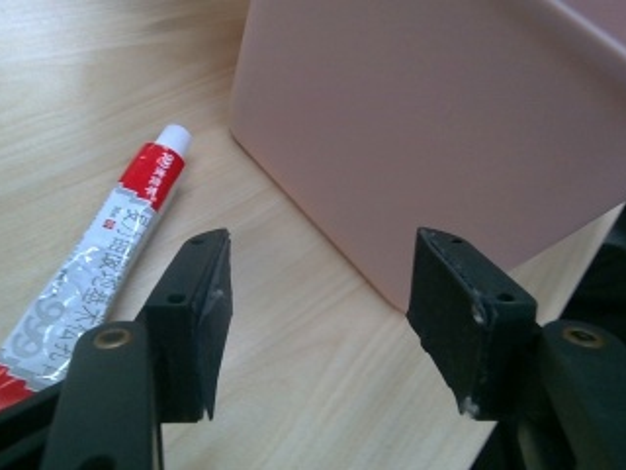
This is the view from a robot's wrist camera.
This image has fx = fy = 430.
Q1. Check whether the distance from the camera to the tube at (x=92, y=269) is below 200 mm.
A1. Yes.

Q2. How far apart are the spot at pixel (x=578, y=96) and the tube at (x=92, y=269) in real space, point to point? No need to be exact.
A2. 152 mm.

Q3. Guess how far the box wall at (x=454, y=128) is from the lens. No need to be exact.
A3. 132 mm.

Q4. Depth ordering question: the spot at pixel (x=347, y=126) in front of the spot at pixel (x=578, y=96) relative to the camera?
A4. No.

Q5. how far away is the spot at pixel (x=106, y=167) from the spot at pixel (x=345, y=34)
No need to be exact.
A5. 116 mm.

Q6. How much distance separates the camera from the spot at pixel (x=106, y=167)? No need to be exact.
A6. 182 mm.

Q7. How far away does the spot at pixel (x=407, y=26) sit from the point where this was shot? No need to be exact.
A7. 127 mm.

